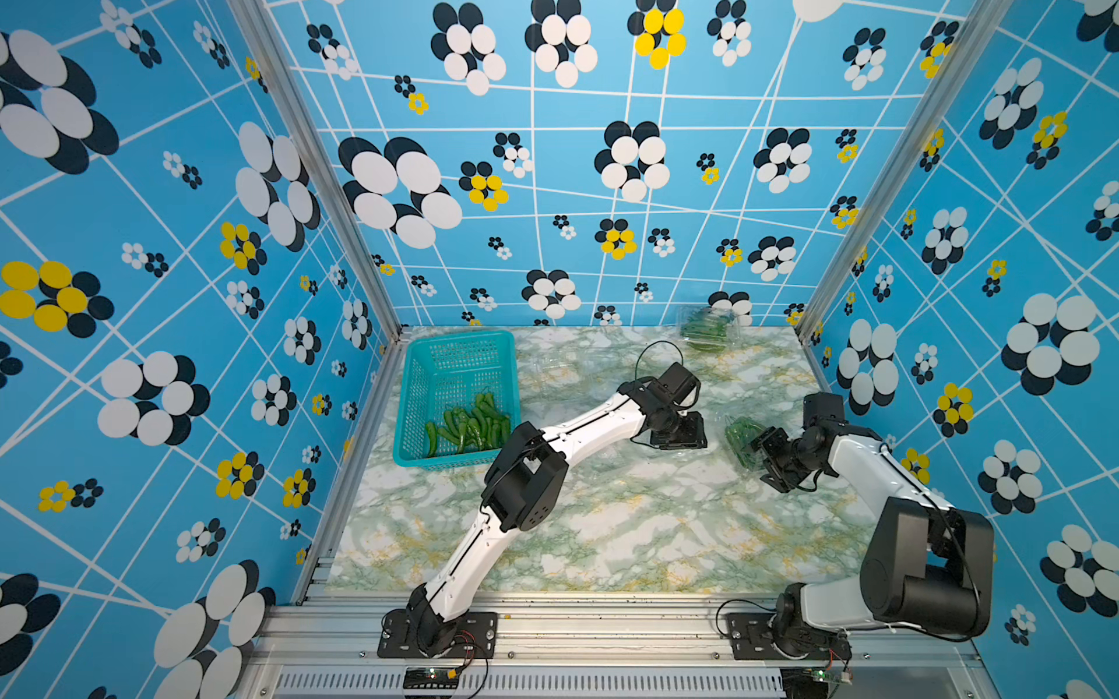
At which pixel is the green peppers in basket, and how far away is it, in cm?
(460, 427), 96.8 cm
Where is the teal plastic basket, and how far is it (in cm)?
(456, 384), 111.2 cm
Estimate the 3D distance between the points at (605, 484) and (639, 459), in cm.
9.6
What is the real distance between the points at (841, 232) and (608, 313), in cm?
60.1
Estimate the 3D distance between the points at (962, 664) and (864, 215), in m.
0.880
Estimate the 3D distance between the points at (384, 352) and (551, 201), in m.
0.649
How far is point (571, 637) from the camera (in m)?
0.767
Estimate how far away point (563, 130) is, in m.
0.864
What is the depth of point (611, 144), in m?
0.882
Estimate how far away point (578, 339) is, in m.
1.203
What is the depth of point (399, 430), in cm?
90.3
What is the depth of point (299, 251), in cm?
86.0
